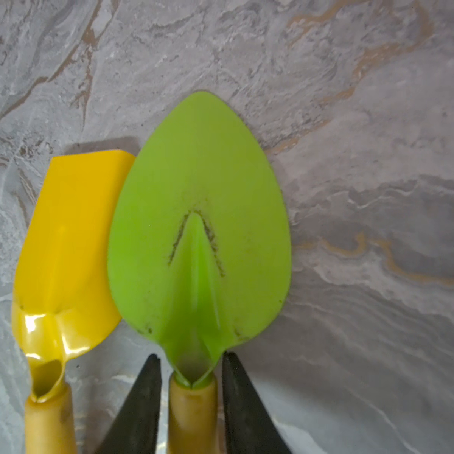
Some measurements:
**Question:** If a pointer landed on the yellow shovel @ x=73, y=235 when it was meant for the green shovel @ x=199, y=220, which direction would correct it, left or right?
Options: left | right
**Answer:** right

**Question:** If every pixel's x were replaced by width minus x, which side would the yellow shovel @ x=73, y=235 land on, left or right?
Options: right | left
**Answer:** right

